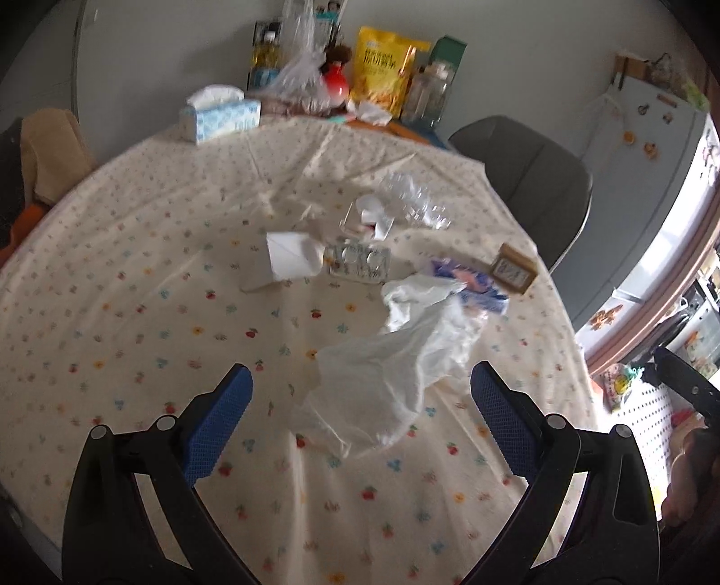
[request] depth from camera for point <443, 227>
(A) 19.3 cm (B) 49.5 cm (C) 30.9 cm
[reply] C
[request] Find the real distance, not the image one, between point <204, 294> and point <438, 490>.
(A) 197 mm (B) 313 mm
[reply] A
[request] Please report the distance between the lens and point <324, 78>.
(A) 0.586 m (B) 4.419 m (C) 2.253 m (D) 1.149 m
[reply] A
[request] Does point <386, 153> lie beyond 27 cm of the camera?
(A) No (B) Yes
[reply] B
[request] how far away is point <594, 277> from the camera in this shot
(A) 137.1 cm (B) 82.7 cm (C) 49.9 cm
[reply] B
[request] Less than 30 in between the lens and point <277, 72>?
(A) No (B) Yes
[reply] B
